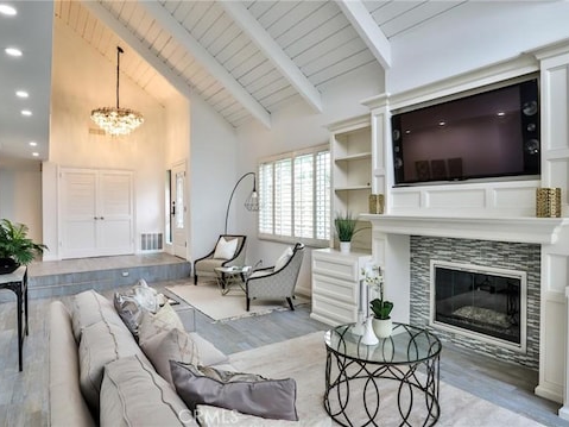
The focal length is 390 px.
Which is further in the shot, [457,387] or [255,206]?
[255,206]

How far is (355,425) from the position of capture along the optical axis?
8.15 feet

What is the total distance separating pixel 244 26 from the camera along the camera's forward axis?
4965mm

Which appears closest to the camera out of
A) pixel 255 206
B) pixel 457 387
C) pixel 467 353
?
pixel 457 387

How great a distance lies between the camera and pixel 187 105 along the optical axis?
7.78m

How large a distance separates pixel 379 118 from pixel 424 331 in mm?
2317

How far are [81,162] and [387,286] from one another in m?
7.25

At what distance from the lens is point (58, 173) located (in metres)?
8.33

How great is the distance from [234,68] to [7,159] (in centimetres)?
524

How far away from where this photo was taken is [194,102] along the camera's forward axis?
7696 mm

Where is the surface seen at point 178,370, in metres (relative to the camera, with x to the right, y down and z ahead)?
(-0.37, 0.56, 1.40)

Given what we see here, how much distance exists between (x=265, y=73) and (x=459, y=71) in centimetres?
319

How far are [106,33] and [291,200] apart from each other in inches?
196

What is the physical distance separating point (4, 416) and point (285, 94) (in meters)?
5.13

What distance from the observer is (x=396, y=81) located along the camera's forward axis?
165 inches

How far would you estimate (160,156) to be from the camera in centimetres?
930

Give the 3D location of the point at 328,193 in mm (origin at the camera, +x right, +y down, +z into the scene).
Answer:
(646, -294, 5571)

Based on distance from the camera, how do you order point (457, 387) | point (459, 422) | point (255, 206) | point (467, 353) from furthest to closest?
point (255, 206), point (467, 353), point (457, 387), point (459, 422)

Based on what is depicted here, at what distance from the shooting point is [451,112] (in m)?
3.45

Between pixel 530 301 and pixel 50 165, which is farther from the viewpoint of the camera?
pixel 50 165

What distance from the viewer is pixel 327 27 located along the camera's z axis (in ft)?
15.1

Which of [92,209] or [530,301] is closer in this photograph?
[530,301]

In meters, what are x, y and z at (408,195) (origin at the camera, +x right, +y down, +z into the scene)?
(1.29, -0.19, 3.93)
